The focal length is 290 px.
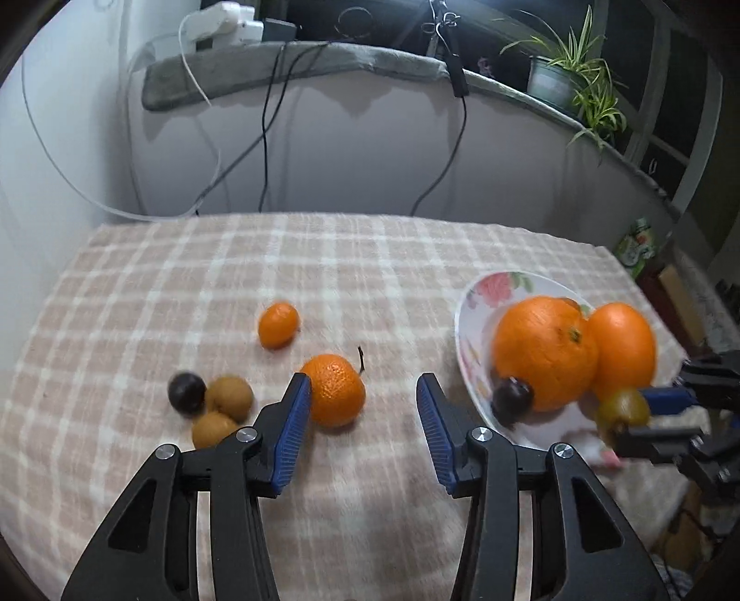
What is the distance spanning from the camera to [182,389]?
4.93 inches

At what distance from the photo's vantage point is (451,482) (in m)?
0.064

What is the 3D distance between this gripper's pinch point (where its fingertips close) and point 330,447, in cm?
4.3

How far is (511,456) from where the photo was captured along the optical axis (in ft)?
0.212

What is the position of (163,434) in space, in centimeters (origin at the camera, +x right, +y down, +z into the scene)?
(-11.4, 7.2, 11.9)

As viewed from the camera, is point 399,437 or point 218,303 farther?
point 218,303

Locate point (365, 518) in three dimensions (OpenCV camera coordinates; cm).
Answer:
(0.0, 10.3, 11.0)

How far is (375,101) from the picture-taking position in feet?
1.063

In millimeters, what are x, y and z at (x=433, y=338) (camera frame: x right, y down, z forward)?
(49, 22, 198)

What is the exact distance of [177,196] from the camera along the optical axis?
1.198 feet

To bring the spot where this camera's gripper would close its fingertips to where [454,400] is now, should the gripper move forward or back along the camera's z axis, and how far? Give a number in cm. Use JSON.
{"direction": "forward", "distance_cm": 3.5}

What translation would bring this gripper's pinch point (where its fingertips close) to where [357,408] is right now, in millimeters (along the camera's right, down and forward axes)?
(-3, 14, 1)

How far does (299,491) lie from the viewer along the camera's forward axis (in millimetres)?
116

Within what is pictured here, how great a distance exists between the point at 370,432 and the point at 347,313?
8.7 cm

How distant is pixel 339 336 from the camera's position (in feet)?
0.612

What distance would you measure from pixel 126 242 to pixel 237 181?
211 millimetres

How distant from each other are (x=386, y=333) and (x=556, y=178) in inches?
21.00

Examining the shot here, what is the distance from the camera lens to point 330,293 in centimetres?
21.2

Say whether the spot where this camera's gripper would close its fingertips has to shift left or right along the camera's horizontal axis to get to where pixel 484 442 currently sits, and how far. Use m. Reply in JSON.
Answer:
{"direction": "right", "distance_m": 0.036}

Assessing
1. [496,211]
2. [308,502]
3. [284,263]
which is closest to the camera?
[308,502]

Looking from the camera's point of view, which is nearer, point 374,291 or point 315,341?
point 315,341

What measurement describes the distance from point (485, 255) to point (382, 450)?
0.231 m

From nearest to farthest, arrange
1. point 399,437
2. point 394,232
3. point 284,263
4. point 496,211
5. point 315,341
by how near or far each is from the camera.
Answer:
point 399,437 → point 315,341 → point 284,263 → point 394,232 → point 496,211

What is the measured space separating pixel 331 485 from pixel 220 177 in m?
0.429

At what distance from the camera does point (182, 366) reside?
0.495 ft

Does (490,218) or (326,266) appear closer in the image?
(326,266)

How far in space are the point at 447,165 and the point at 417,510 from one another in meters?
0.463
